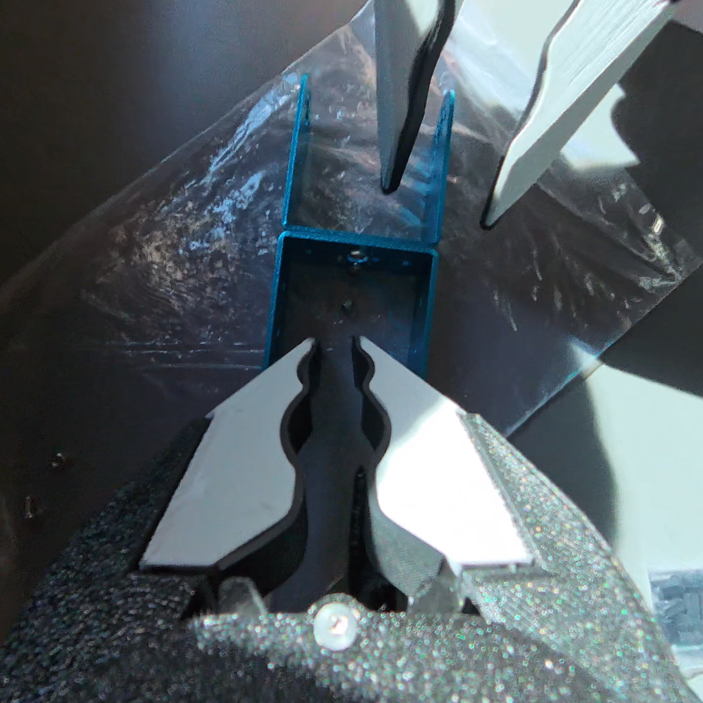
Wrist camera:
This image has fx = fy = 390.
How far from the camera would you say pixel x=364, y=24 is? 17.9 cm
Pixel x=202, y=201 is how far from pixel x=364, y=24? 10.5 cm
Tell me the distance from the viewpoint to pixel x=516, y=557. 6.2 cm
Distance of pixel x=233, y=57 from the lens? 17.4 cm
